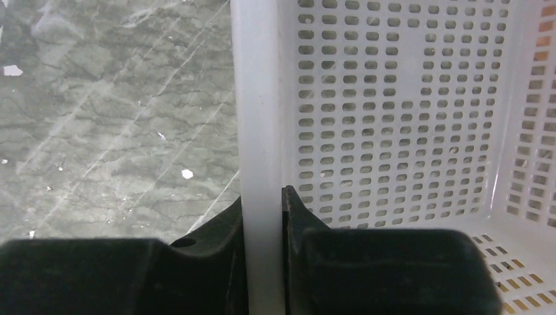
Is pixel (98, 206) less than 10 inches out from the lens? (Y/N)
Y.
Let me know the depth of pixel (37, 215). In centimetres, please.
17.9 centimetres.
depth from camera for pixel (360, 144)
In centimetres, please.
20.9 centimetres.
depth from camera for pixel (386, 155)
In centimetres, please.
21.9 centimetres.
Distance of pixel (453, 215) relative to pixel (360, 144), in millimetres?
114 millimetres.
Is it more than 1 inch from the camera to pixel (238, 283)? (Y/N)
Y.
